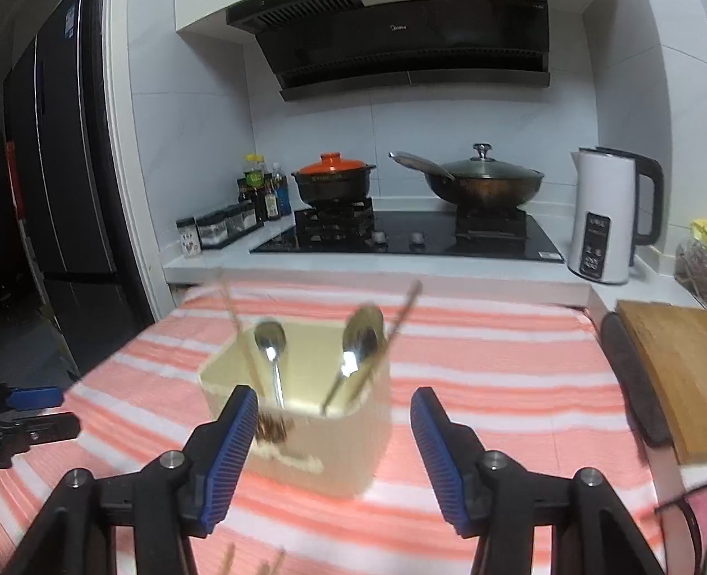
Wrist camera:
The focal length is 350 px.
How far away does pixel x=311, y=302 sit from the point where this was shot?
66.9 centimeters
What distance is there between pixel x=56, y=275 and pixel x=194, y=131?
90.1 centimeters
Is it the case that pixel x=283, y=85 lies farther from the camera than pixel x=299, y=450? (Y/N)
Y
